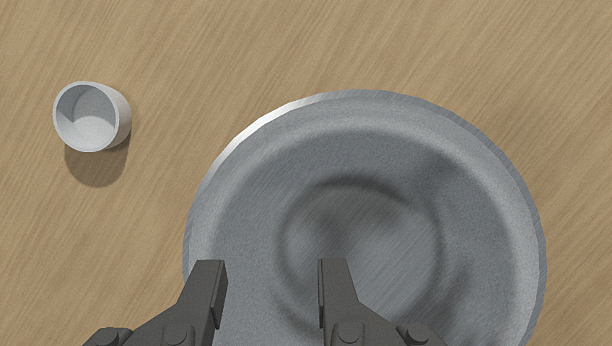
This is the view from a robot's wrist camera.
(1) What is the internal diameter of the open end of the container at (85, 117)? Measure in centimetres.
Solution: ~3.1cm
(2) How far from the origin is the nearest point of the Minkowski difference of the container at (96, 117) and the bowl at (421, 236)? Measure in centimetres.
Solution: ~5.5cm
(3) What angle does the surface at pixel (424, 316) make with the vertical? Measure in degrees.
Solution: ~66°
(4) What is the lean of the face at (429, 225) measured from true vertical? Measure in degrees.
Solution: ~90°
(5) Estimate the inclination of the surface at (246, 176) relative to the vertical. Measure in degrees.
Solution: ~48°
